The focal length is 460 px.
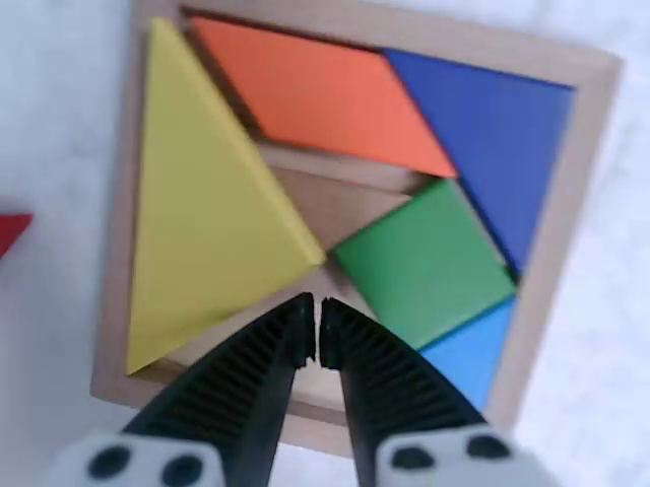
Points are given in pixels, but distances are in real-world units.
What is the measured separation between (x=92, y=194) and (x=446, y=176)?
0.100 metres

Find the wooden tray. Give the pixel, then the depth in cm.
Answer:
(580, 152), 11.8 cm

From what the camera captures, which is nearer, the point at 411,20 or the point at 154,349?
the point at 411,20

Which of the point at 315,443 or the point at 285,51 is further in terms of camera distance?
the point at 315,443

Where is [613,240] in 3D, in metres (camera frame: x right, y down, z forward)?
(0.081, 0.001, 0.127)

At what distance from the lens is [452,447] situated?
0.075 m

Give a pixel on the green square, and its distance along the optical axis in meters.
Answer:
(420,260), 0.129 meters

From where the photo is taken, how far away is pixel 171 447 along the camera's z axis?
0.075 meters

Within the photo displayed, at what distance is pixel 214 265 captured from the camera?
12.3 cm

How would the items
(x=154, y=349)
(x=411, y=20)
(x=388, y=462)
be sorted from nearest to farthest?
(x=388, y=462), (x=411, y=20), (x=154, y=349)

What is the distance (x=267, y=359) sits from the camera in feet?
0.346

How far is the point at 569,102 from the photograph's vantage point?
4.54 inches

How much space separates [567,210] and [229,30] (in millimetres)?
98

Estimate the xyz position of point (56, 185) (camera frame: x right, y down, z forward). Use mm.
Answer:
(-76, -15, 134)

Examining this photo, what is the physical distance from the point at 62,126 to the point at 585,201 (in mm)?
144

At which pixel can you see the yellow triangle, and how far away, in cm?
(203, 214), 12.1 cm

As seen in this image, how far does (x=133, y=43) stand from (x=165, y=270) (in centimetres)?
6.1

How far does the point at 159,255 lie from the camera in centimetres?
12.7

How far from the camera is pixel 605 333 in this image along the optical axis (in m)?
0.133

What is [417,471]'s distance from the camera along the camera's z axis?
0.235 feet
